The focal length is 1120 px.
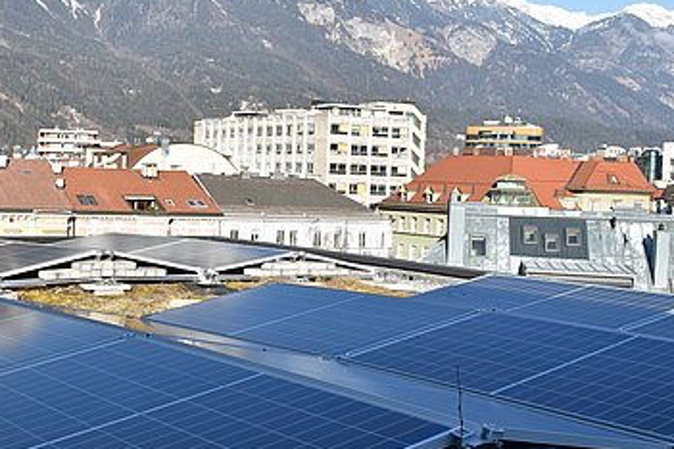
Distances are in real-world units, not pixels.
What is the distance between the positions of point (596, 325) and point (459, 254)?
3465 centimetres

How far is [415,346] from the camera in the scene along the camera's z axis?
27.3 metres

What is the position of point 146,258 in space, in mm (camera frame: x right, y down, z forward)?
(-9299, 1647, 54243)

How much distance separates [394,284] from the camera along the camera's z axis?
55945 mm

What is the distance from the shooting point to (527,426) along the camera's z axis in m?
18.3

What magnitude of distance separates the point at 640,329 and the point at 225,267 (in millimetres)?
29222

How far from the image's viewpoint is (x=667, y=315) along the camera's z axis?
1183 inches

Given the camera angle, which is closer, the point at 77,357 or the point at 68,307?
the point at 77,357

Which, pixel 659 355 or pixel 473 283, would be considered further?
pixel 473 283

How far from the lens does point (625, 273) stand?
59.4 m

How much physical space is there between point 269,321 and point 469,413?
1384 cm

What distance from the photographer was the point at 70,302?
4753 cm

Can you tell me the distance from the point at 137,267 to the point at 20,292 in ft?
25.7

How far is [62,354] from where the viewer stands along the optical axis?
22516mm

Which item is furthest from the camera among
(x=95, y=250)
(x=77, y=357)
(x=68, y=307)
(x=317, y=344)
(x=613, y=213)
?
(x=613, y=213)

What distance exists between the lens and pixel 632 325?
28.7 m

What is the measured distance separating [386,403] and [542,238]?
4474 centimetres

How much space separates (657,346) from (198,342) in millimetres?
11545

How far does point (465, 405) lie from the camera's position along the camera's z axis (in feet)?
67.2

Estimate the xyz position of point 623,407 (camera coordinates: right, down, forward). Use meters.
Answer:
(5.41, 3.50, 21.97)

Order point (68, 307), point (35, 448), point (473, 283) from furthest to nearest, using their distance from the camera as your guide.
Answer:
point (68, 307), point (473, 283), point (35, 448)

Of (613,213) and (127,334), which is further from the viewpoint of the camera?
(613,213)

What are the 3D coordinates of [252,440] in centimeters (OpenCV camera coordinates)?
(-124, 317, 1633)
